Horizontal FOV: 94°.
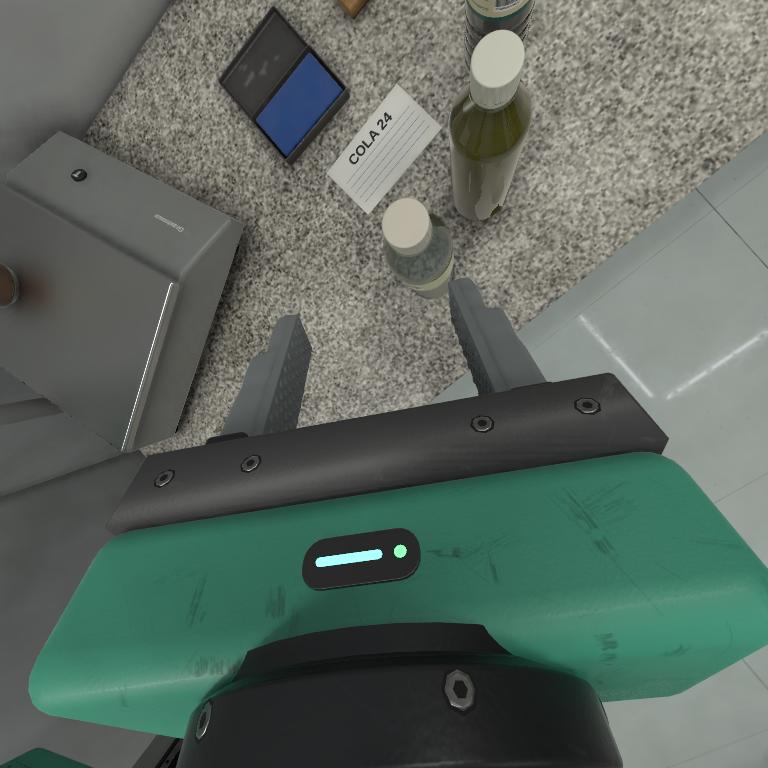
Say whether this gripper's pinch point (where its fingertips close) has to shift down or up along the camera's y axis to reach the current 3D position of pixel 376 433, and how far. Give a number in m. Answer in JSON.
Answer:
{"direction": "down", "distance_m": 0.042}

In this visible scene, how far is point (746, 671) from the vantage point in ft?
4.128

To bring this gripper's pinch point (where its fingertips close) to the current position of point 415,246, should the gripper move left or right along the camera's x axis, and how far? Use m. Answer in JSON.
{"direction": "right", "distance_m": 0.024}

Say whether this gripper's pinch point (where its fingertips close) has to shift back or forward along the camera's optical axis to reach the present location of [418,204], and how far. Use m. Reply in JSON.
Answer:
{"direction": "forward", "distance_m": 0.062}

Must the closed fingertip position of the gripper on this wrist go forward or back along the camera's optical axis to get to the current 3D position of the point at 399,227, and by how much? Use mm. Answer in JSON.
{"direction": "forward", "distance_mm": 66}

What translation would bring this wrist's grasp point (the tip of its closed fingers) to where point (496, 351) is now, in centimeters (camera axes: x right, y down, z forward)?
(3.8, 2.1, -5.4)

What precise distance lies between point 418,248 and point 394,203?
3.2 centimetres

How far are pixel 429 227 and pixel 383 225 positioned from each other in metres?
0.030

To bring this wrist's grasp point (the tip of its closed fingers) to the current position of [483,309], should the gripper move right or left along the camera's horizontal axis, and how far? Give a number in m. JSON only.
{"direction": "right", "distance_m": 0.039}

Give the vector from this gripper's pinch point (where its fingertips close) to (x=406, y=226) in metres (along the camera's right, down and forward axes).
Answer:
(0.018, -0.070, 0.065)

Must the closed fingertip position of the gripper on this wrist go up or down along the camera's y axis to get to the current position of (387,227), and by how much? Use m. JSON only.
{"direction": "up", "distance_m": 0.071}

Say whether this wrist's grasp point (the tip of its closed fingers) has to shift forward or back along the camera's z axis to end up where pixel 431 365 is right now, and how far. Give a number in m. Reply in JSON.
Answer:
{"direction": "forward", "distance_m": 0.291}

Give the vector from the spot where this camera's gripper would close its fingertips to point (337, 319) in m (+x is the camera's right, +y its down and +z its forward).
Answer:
(-0.058, -0.055, 0.309)

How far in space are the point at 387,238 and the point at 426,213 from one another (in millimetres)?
29

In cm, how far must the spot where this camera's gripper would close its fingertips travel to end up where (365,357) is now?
30.9

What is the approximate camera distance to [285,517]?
6.5 centimetres

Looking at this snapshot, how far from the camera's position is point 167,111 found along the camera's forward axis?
1.583 ft

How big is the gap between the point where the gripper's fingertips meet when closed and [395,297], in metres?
0.300

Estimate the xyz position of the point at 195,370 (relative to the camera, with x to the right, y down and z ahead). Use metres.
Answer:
(-0.268, -0.019, 0.503)

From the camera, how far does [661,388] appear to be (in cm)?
119.6
